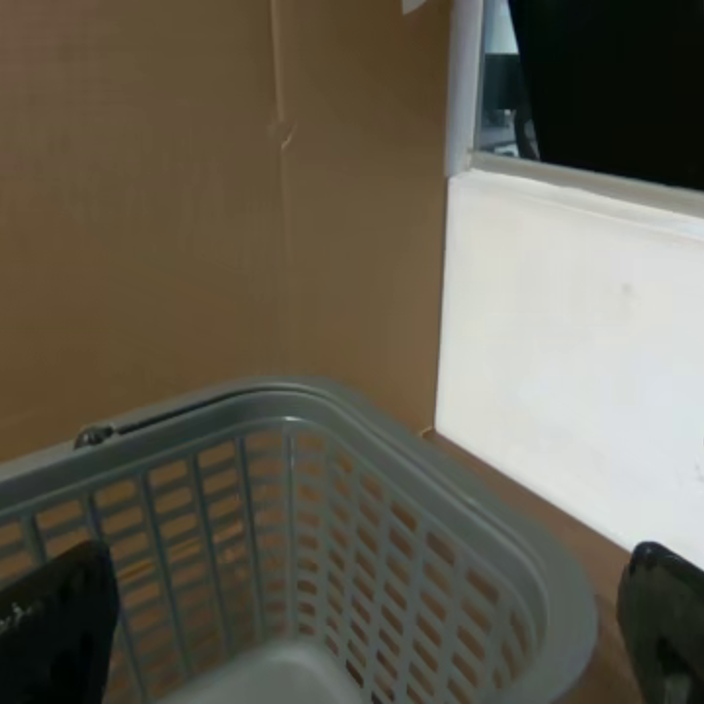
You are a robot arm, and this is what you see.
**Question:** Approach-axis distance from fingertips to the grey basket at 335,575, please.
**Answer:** 12in

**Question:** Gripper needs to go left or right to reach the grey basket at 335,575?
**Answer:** Left

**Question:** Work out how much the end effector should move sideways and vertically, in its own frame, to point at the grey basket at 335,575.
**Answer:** Left: 1in; down: 12in

